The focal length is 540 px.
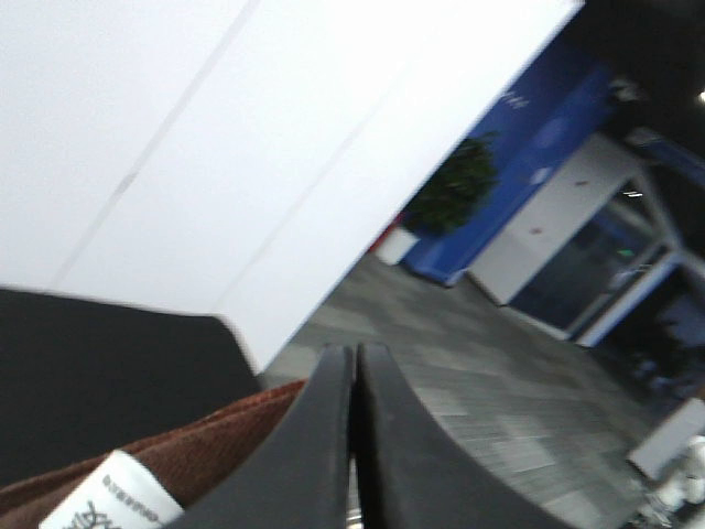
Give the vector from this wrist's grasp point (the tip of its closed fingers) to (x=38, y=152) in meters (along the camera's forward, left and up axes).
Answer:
(0.756, 0.499, 0.172)

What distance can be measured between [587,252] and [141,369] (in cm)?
697.6

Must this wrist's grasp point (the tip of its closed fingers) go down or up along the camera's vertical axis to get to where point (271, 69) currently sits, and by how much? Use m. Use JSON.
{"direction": "up", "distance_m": 0.351}

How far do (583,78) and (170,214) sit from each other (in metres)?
5.690

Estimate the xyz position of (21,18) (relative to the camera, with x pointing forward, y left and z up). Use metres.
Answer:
(0.748, 0.449, 0.303)

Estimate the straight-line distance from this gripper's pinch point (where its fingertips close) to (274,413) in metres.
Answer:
0.018

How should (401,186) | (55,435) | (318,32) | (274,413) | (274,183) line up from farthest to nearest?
1. (401,186)
2. (274,183)
3. (318,32)
4. (55,435)
5. (274,413)

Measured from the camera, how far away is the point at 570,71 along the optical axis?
18.393 feet

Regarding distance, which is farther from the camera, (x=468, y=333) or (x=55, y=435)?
(x=468, y=333)

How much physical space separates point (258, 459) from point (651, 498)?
2.085 meters

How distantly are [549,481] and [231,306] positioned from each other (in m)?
3.064

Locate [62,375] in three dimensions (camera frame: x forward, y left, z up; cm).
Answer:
(90.6, 47.6, -22.3)

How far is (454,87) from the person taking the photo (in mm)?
1373

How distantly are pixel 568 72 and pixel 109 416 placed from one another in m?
5.751

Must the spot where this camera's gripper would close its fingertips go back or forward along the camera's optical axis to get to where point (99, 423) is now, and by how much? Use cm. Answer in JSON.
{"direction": "forward", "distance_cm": 75.7}

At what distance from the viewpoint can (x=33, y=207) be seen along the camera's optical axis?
0.934m

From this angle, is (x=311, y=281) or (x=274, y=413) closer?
(x=274, y=413)

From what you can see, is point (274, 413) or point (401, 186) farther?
point (401, 186)

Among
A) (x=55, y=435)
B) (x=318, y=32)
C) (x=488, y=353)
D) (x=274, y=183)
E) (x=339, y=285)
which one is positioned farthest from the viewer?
(x=488, y=353)

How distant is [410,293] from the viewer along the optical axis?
529.7cm

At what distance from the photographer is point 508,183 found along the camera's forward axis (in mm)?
6088

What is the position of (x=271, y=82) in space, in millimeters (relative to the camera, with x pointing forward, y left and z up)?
(1040, 150, 302)

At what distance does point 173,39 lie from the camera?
0.884 metres

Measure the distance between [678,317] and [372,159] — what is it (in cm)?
681.7

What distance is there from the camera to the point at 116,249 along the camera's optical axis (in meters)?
1.085

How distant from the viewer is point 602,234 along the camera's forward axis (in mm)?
7006

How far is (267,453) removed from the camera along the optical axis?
0.249 ft
